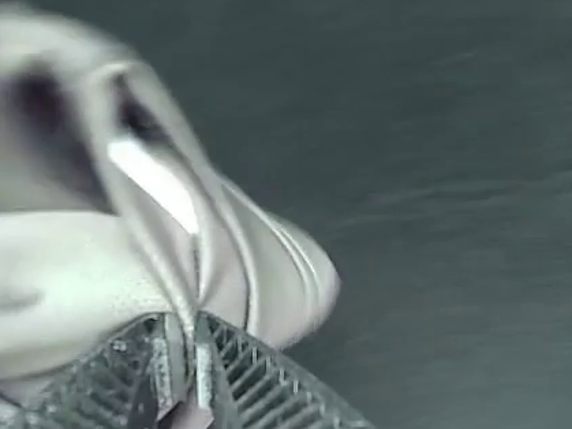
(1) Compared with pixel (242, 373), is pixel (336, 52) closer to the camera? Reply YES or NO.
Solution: NO.
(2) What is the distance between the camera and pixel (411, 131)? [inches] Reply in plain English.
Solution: Somewhere near 9 inches.
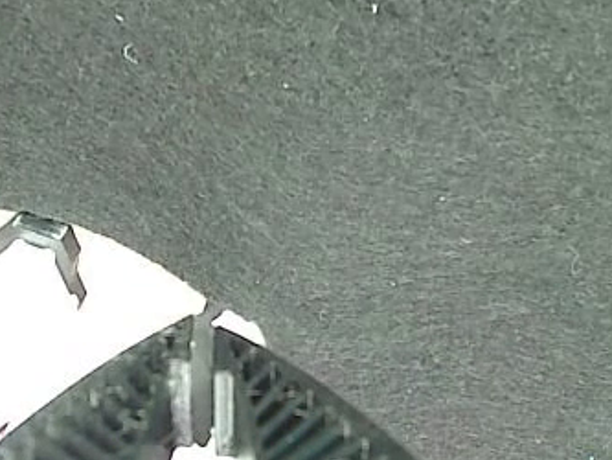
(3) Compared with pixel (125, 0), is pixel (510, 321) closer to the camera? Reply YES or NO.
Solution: NO.
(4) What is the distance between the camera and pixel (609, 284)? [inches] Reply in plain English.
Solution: Somewhere near 8 inches.
